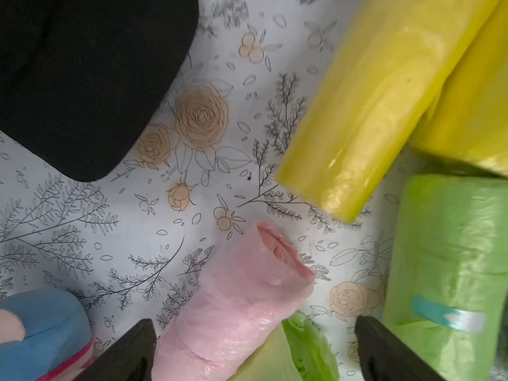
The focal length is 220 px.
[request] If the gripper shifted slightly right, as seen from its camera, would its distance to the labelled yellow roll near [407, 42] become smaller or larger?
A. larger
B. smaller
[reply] B
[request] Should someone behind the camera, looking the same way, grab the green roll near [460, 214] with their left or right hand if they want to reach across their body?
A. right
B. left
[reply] B
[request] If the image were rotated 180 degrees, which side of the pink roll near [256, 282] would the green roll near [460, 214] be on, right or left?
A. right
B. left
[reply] B
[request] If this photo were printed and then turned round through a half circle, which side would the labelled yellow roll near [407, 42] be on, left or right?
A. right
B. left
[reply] B
